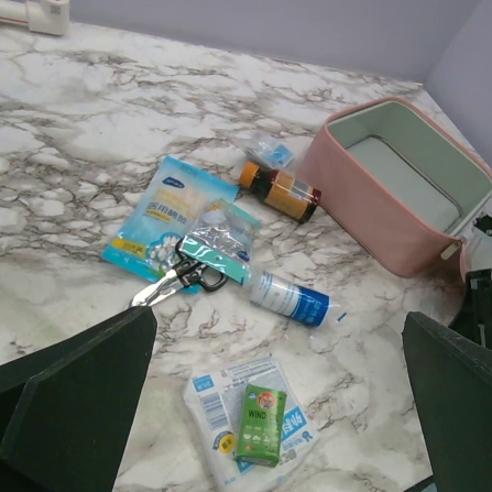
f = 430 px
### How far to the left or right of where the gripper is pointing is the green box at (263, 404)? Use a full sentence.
For the fingers to line up with the green box, the hand should shift 1.7 centimeters left.

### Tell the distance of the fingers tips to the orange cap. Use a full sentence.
The gap from the gripper tips to the orange cap is around 39.5 centimeters.

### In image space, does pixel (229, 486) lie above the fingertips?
No.

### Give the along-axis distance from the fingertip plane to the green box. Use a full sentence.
The forward distance from the fingertips along the approach axis to the green box is 6.0 centimeters.

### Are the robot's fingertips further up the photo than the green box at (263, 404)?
Yes.

